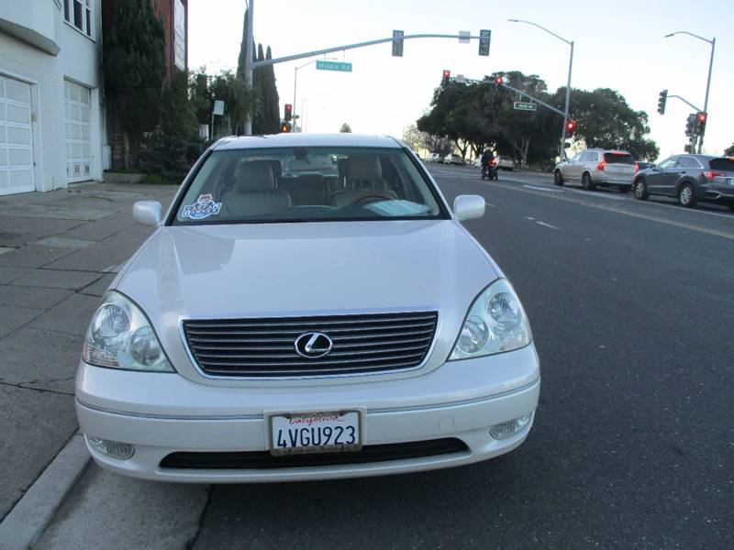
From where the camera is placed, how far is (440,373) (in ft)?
8.61

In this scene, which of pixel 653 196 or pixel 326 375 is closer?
pixel 326 375

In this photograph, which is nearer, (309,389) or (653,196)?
(309,389)

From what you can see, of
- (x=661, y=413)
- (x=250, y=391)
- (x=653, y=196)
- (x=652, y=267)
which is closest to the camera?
(x=250, y=391)

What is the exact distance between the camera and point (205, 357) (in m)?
2.58

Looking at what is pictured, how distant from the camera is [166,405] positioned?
8.21ft

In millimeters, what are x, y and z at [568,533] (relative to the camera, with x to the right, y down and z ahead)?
(798, 1027, 2719)

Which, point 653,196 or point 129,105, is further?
point 653,196

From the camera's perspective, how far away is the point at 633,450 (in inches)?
136

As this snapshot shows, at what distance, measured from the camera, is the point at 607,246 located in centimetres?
1052

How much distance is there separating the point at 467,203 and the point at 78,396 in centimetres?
244

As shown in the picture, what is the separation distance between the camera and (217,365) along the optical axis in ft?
8.45

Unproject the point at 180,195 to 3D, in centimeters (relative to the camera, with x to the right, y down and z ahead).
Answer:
(-113, -48, 414)

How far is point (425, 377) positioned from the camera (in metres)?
2.61

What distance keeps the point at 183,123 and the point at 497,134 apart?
51.7m

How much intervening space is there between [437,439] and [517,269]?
589 cm

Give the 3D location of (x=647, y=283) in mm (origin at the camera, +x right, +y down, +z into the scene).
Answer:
(3103, 97, 7594)

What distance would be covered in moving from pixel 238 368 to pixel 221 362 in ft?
0.22

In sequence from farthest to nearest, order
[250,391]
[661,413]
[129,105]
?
[129,105]
[661,413]
[250,391]

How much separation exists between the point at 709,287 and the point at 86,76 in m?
15.8

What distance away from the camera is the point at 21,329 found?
5.06 metres

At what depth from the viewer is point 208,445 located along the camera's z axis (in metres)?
2.50

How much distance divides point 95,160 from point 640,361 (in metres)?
17.0
